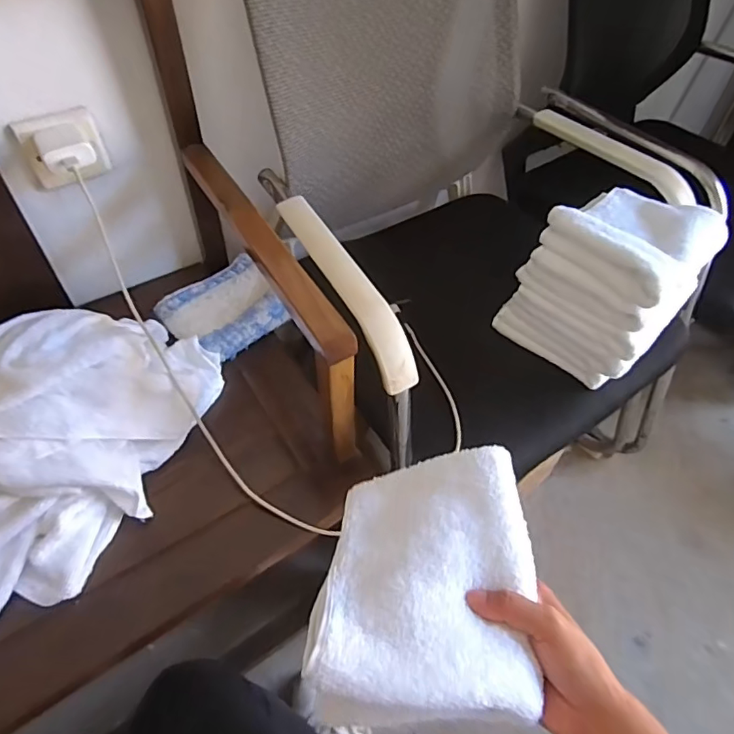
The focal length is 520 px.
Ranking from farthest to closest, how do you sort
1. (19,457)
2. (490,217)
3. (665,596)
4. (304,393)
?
(490,217) → (665,596) → (304,393) → (19,457)

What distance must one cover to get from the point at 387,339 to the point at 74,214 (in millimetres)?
474

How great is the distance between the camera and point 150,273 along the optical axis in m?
0.78

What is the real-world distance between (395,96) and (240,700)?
0.77 metres

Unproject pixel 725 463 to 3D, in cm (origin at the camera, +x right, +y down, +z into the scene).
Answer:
(78.3, 20.2, 115.3)

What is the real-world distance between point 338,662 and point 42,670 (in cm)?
35.1

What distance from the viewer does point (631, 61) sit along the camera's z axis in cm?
105.7

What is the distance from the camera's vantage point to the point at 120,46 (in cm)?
57.7

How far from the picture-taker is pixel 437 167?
2.947 feet

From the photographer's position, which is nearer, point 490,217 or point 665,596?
point 665,596

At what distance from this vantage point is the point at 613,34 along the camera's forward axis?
1.03 metres

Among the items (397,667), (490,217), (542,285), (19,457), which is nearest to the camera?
(397,667)

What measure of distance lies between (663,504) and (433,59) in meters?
0.93

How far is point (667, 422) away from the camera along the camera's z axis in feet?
4.04

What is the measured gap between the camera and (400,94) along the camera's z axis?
0.72 metres

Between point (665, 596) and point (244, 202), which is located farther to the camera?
point (665, 596)

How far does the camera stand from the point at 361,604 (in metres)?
0.39

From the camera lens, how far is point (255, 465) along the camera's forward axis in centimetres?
64.2

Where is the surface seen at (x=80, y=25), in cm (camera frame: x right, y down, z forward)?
(-31.8, -37.9, 53.7)

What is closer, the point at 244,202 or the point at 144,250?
the point at 244,202

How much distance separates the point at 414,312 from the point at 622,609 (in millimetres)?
715

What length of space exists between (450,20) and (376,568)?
832mm

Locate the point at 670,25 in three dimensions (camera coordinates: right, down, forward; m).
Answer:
(0.629, -0.708, 0.987)
